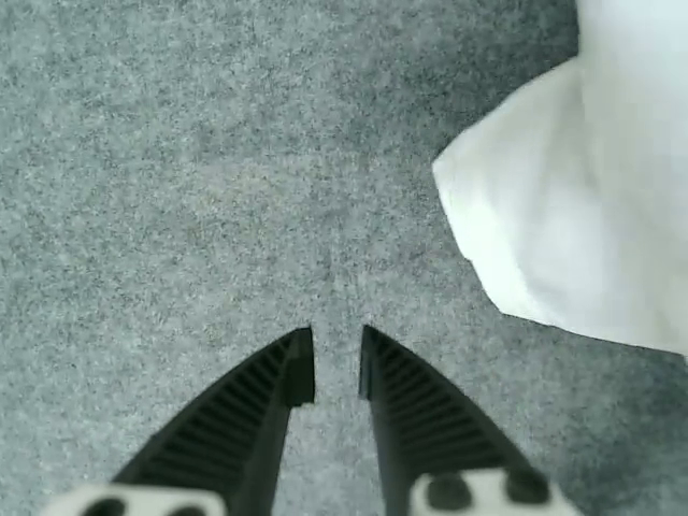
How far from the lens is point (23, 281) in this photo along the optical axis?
25.8 centimetres

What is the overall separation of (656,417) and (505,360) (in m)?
0.078

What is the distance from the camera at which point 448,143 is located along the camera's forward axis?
0.222 metres

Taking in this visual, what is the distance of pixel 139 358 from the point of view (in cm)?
26.0

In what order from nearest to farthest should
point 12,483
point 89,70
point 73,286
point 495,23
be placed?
point 495,23
point 89,70
point 73,286
point 12,483

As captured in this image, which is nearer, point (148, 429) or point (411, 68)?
point (411, 68)

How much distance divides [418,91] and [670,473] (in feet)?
0.736

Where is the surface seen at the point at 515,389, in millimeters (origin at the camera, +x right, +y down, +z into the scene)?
(86, 65, 240)

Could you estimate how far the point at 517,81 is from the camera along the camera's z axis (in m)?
0.215

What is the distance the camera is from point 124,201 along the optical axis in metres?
0.244

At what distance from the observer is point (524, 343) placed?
23.6 cm

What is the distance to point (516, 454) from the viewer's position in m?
0.085

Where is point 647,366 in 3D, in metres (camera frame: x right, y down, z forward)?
(0.146, 0.051, 0.232)

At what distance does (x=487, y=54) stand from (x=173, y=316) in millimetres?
198

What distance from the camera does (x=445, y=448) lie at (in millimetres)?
87

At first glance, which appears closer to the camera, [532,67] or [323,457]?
[532,67]

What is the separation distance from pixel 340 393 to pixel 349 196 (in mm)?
102
